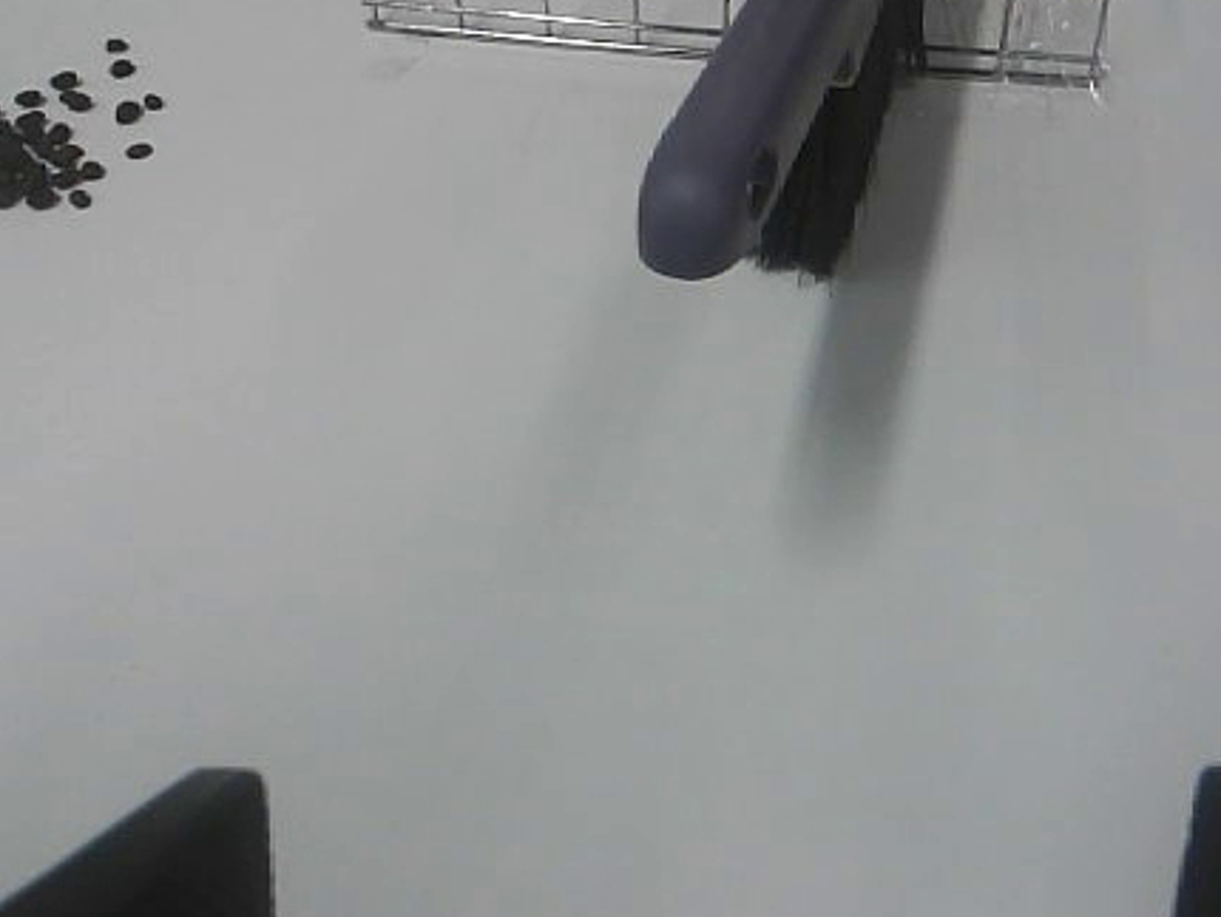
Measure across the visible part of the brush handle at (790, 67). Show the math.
Real size ≈ 3.0 cm
Opposite edges: (727, 30), (827, 89)
Size in the image = √((827 - 727)² + (89 - 30)²) = 116 px
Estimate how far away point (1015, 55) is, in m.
0.575
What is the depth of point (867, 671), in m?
0.399
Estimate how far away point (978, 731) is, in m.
0.387
